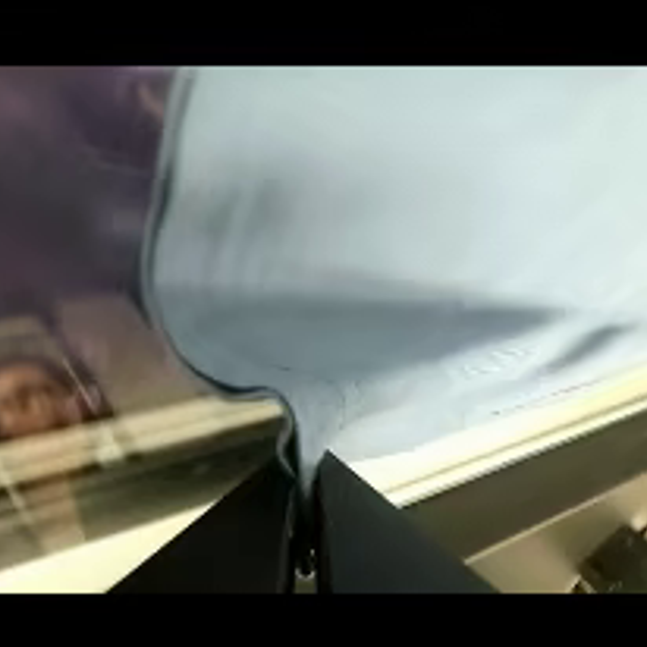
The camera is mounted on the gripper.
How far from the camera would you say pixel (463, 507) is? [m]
approx. 0.359 m
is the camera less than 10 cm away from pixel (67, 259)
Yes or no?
no
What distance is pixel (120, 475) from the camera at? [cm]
approx. 22.3 cm
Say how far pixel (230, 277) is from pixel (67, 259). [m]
approx. 0.049 m
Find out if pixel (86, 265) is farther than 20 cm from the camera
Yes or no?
no
